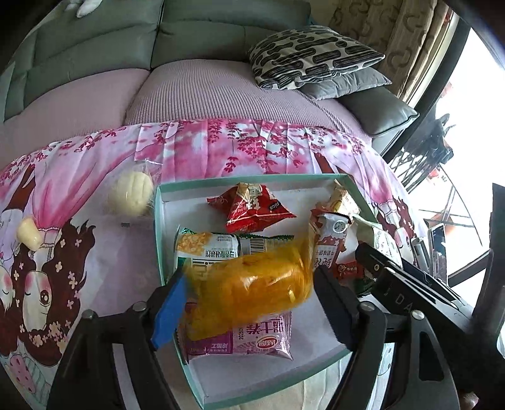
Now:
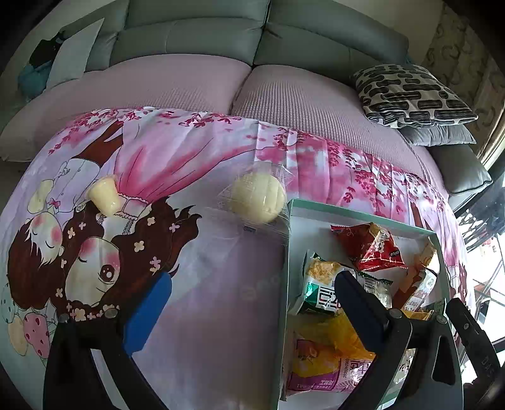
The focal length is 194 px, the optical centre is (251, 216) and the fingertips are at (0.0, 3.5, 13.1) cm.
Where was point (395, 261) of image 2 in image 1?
[278, 213]
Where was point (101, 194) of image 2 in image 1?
[25, 233]
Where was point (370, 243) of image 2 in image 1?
[237, 203]
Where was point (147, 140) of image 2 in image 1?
[52, 175]
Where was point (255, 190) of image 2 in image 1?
[119, 189]
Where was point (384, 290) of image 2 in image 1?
[280, 247]
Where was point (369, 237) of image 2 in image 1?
[237, 197]
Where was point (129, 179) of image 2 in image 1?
[43, 214]
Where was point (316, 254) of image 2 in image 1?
[186, 229]
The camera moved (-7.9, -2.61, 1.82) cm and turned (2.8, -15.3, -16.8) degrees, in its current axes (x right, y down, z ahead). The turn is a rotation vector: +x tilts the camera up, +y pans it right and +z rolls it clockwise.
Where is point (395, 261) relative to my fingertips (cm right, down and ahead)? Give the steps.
In image 1: (278, 213)
Lens distortion: too large to triangulate
Depth by eye ≈ 16.4 cm
Right of the camera ≈ 15.6 cm
Down from the camera ≈ 4.8 cm
Offset = (right, down, depth) − fingertips = (15.6, 4.8, 16.4) − (0.0, 3.5, 13.1) = (15.6, 1.3, 3.3) cm
If I closed now, would that point be between the fingertips? no
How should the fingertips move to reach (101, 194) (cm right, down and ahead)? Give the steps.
In image 1: (25, 233)
Lens distortion: too large to triangulate
Depth by eye ≈ 16.9 cm
Right of the camera ≈ -16.8 cm
Down from the camera ≈ -2.6 cm
Offset = (right, down, depth) − fingertips = (-16.8, -2.6, 16.9) − (0.0, 3.5, 13.1) = (-16.8, -6.1, 3.8) cm
If I closed now, would that point be between the fingertips? no
